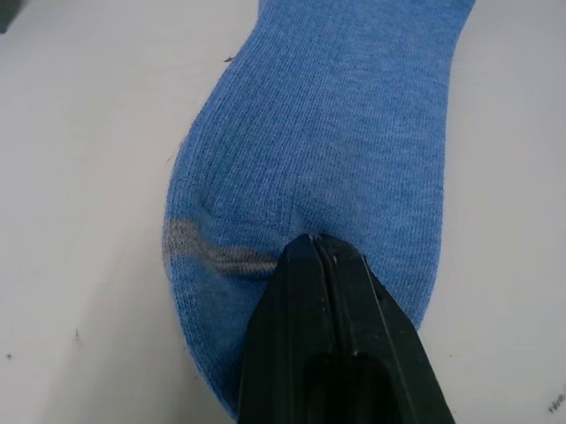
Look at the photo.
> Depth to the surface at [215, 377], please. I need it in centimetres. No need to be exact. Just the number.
7
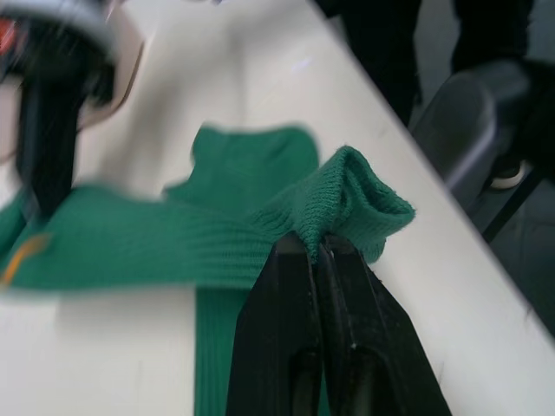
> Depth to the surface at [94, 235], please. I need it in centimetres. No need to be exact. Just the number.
16
